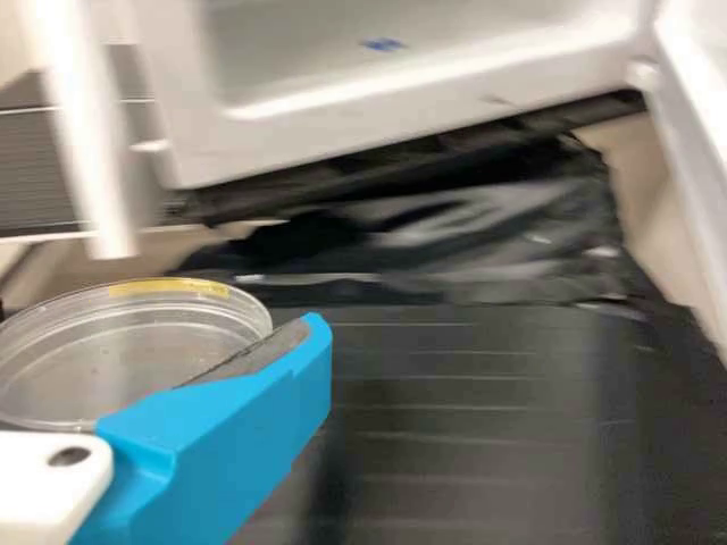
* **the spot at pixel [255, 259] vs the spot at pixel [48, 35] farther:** spot at pixel [255, 259]
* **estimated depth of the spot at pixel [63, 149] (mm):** 485
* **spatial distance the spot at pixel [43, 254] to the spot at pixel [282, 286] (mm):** 181
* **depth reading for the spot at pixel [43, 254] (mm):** 372
